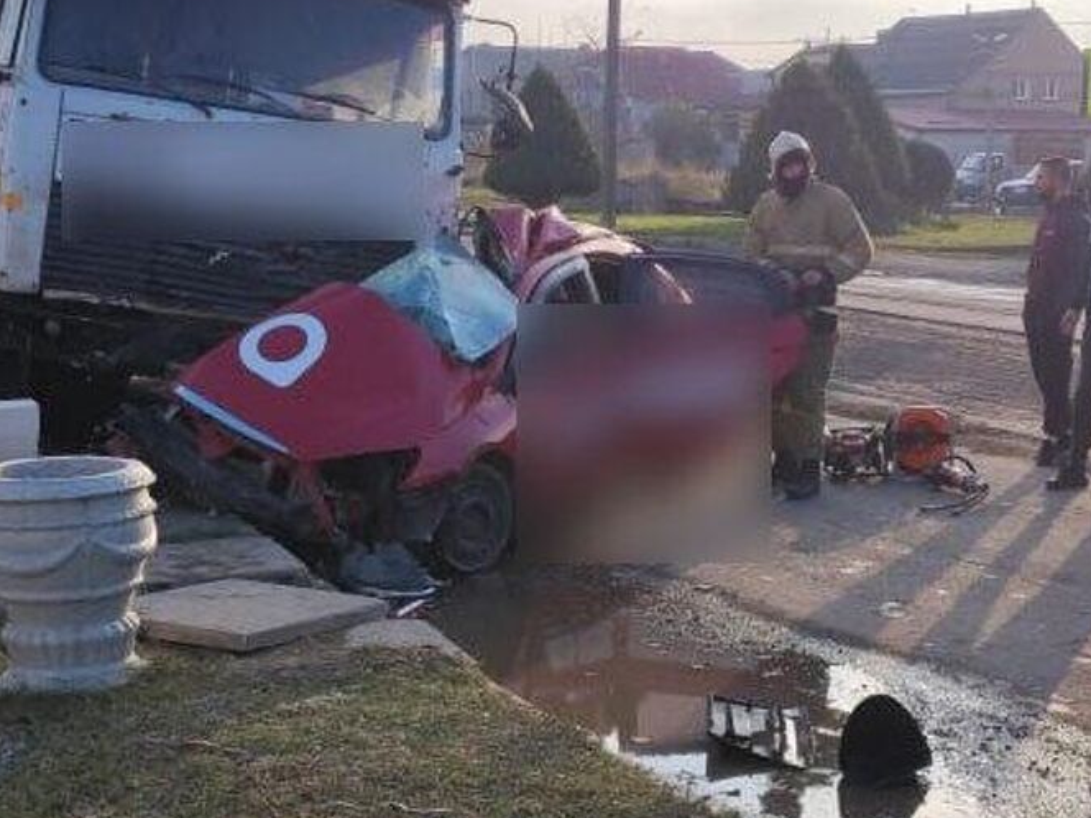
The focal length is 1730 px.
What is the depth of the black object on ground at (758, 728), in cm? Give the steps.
Opposite edges: (706, 724), (810, 740)
Real span ≈ 34.2 cm
Span in pixels = √((810 − 706)² + (740 − 724)²) = 105 px
Depth = focal length × real span ÷ span in pixels = 1730 × 34.2 ÷ 105 = 563.5 cm
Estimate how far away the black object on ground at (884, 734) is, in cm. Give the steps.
Opposite edges: (837, 751), (932, 751)
Real span ≈ 28.7 cm
Span in pixels = 932 − 837 = 95 px
Depth = focal length × real span ÷ span in pixels = 1730 × 28.7 ÷ 95 = 522.6 cm
